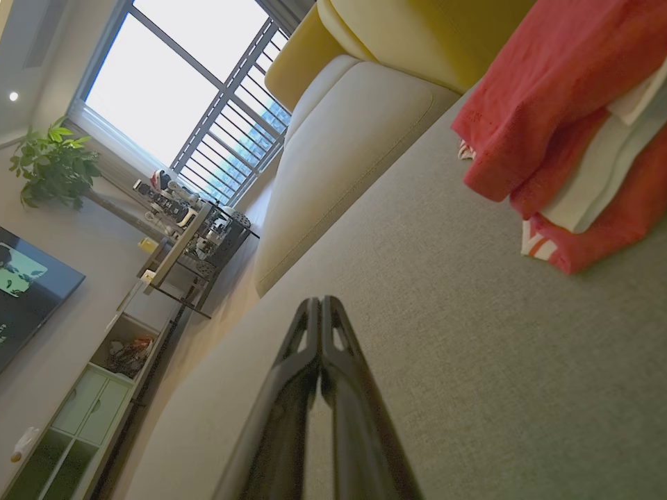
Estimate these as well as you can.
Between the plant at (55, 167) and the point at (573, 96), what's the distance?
3.69 metres
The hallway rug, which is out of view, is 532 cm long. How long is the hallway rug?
532 cm
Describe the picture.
A tilted view of a living room shows a dark gripper over a sofa with folded fabric on it, with a window, a plant and furniture in the background.
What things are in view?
A sofa, a red and white piece of fabric, a gripper, a leafy plant, a window, a screen, a shelf unit and a cluttered table are in view.
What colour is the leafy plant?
The leafy plant is green.
